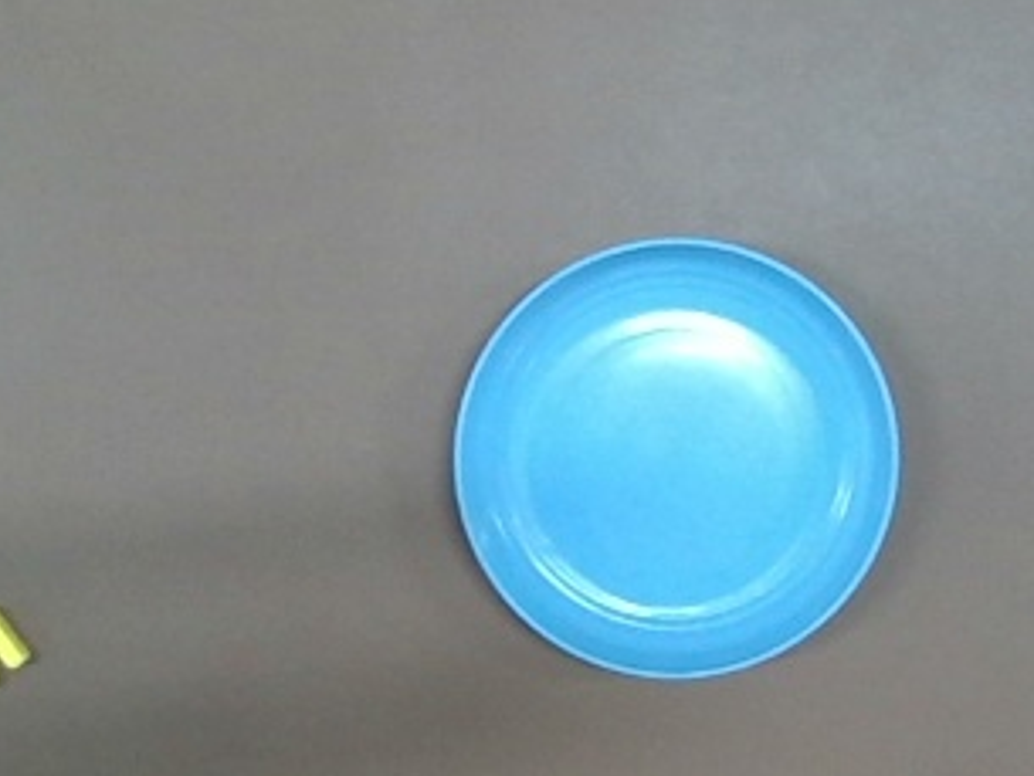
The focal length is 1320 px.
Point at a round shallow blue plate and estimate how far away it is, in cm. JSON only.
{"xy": [679, 438], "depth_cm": 60.3}
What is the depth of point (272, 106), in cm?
58.6
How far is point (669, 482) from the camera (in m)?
0.605
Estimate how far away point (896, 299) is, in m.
0.598
